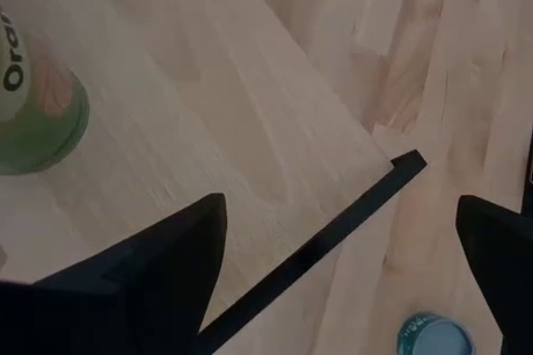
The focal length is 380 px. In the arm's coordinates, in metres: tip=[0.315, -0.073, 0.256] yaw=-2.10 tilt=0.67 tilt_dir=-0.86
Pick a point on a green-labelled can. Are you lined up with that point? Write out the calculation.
Green-labelled can: pixel (5, 84)
Spot straight below the gripper: (282, 236)
Error right in the image: about -0.114 m
Error up in the image: about 0.046 m
Image right, in the arm's axes = (cos(yaw), sin(yaw)) = (cos(-2.10), sin(-2.10)) = (-0.505, -0.863)
Image up, in the arm's axes = (-sin(yaw), cos(yaw)) = (0.863, -0.505)
Move = error right * image right + error up * image up = -0.114 * (-0.505, -0.863) + 0.046 * (0.863, -0.505) = (0.097, 0.075) m
Target = tip + move = (0.315, -0.073) + (0.097, 0.075) = (0.412, 0.002) m
Distance to move = sqrt(0.097^2 + 0.075^2) = 0.123 m
Lined up (within 0.02 m)? 0.123 >= 0.02, so no
